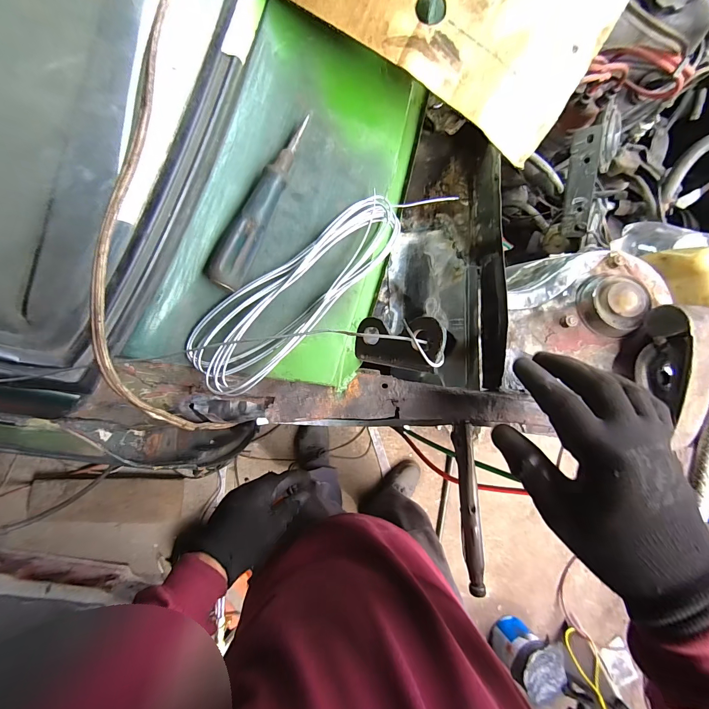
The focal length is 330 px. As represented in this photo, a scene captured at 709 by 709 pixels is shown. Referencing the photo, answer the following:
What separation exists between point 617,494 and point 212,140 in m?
0.374

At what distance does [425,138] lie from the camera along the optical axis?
0.407 meters

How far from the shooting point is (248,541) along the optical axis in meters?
0.400

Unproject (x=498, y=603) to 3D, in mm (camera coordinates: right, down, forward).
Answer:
(621, 1079, 1440)

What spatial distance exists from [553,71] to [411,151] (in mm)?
129

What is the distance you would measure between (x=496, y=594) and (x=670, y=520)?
1608 millimetres

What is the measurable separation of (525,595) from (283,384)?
5.498 ft

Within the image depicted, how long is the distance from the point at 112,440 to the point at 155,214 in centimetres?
21.7

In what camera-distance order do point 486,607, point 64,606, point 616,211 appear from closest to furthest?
1. point 616,211
2. point 64,606
3. point 486,607

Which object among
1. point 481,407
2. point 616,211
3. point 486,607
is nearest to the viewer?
point 481,407

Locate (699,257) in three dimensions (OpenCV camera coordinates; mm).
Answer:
(399, -112, 384)

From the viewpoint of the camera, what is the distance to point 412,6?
0.257 meters

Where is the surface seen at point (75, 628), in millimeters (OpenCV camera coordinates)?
(-884, 869, 1054)

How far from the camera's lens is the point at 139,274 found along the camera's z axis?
24.9 centimetres

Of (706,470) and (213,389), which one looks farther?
(706,470)

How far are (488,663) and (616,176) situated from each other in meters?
0.797

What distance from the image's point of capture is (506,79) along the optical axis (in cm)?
28.0

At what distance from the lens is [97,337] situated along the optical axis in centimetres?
19.1

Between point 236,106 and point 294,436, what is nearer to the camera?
point 236,106

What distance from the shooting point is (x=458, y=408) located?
1.123ft

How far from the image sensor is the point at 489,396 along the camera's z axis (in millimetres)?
342

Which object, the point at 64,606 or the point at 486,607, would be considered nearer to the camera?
the point at 64,606

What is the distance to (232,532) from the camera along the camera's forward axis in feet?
1.294
